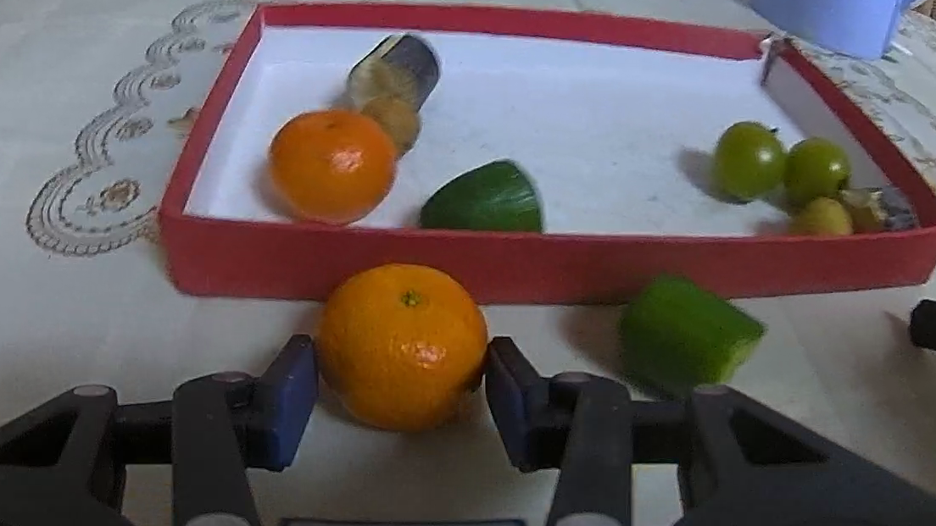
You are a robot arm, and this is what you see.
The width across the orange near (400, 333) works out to 37 millimeters.
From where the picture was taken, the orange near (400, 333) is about 131 millimeters away.
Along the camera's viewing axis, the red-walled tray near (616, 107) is 311 millimeters out.
